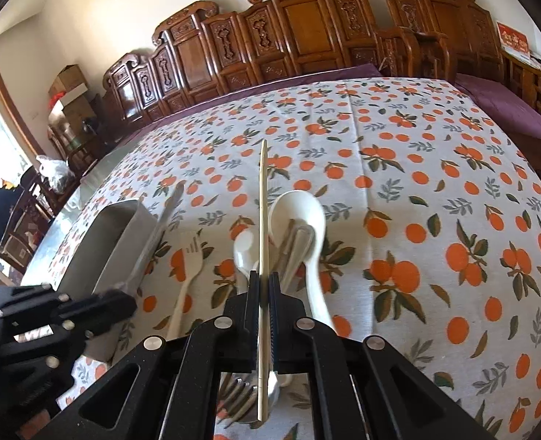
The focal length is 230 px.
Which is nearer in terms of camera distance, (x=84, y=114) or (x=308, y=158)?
(x=308, y=158)

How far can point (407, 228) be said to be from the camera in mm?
178

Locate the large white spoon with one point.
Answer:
(301,211)

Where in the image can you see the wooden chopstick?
[263, 214]

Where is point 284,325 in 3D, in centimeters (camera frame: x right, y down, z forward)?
(0.6, 4.1, 8.0)

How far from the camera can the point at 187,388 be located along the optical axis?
0.047m

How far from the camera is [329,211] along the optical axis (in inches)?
8.63

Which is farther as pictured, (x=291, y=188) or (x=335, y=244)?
(x=291, y=188)

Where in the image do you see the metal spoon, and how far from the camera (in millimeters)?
(155,236), 263 millimeters

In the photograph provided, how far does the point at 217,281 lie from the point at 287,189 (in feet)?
0.421

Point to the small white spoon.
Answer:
(245, 247)

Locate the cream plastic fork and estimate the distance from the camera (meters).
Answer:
[188,266], 0.225 meters

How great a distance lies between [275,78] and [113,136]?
1.505m

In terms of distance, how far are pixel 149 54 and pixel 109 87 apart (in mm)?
541

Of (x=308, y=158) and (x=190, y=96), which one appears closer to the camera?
(x=308, y=158)

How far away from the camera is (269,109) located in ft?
1.490

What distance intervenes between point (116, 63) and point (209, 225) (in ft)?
6.225

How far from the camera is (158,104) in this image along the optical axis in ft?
4.349

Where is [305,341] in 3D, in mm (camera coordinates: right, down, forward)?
(13, 44, 73)

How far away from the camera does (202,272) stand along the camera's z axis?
8.55 inches

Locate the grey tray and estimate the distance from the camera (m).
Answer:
(111,240), 0.299 m

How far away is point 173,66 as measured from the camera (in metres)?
1.125

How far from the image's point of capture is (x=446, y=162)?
209mm
